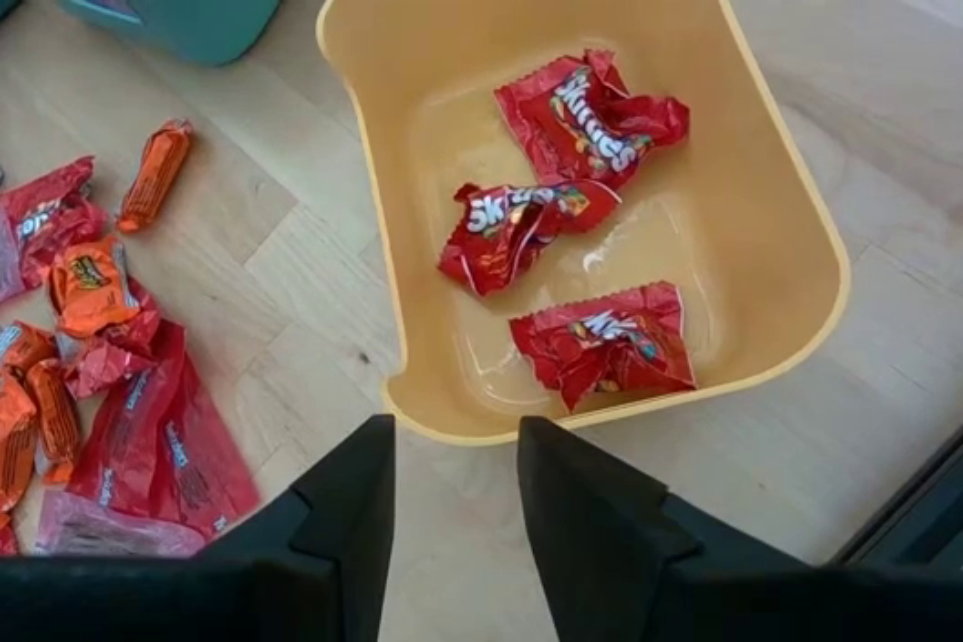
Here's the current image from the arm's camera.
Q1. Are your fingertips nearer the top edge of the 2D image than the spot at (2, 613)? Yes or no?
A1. Yes.

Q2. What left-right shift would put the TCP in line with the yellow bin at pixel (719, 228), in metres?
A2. Right: 0.116 m.

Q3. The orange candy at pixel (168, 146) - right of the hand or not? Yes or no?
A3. No.

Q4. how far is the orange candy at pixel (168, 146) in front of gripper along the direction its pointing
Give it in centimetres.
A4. 26.1 cm.

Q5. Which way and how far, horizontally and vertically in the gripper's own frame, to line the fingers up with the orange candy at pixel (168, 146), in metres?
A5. Left: 0.149 m, up: 0.038 m.

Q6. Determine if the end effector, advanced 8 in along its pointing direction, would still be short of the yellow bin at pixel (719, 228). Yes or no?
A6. No.

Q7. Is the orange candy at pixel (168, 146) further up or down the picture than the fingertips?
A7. Up.

